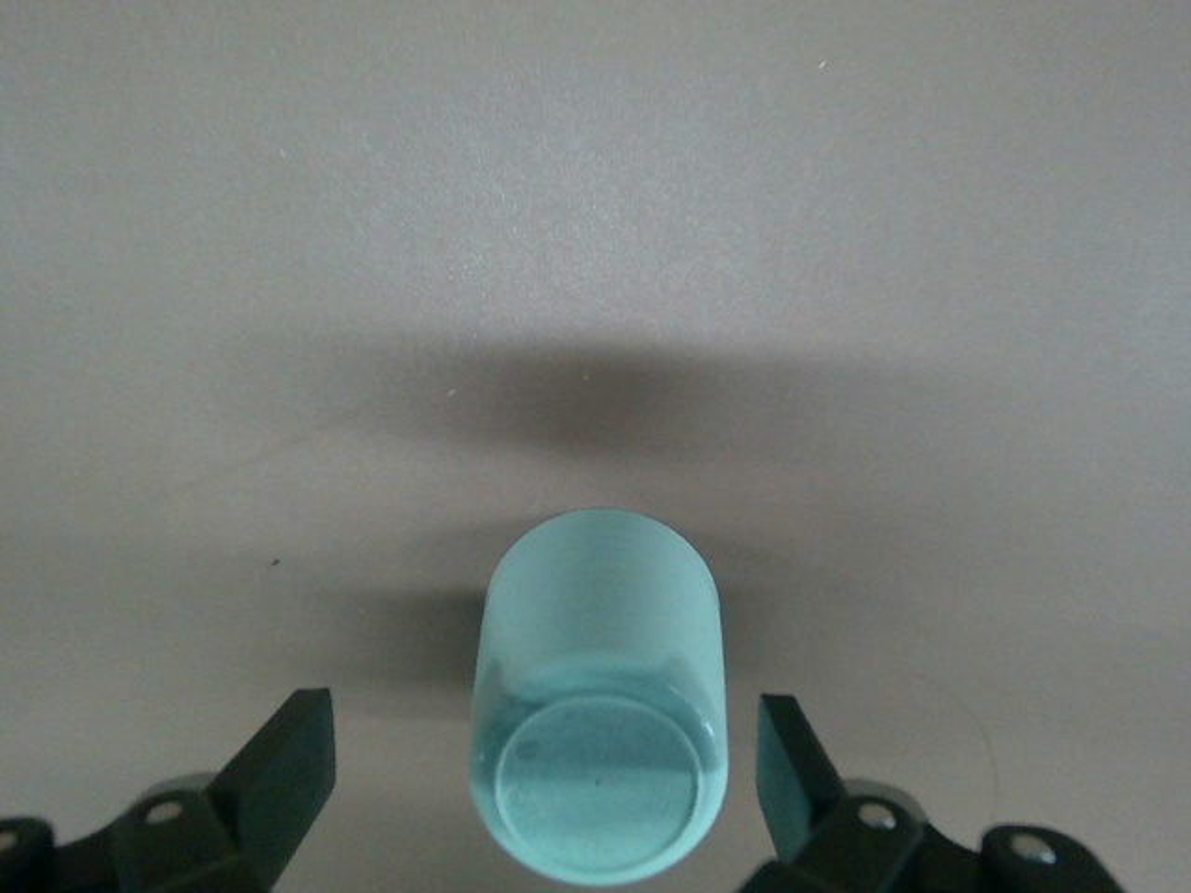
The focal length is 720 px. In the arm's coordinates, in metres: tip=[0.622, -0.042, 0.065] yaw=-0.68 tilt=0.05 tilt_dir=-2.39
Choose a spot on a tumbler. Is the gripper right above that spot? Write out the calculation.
Tumbler: pixel (596, 728)
Going straight down, the gripper lands at: (552, 711)
Error right in the picture: about 0.010 m
Error up in the picture: about 0.005 m (measured parallel to the ground, though from here the point appears below the landing spot)
Picture right, in the arm's axes = (cos(yaw), sin(yaw)) = (cos(-0.68), sin(-0.68)) = (0.778, -0.629)
Picture up, in the arm's axes = (-sin(yaw), cos(yaw)) = (0.629, 0.778)
Move = error right * picture right + error up * picture up = 0.010 * (0.778, -0.629) + 0.005 * (0.629, 0.778) = (0.011, -0.002) m
Goal = tip + move = (0.622, -0.042) + (0.011, -0.002) = (0.633, -0.044) m
Length of the move = sqrt(0.011^2 + (-0.002)^2) = 0.011 m
Lined up (within 0.02 m)? 0.011 < 0.02, so yes
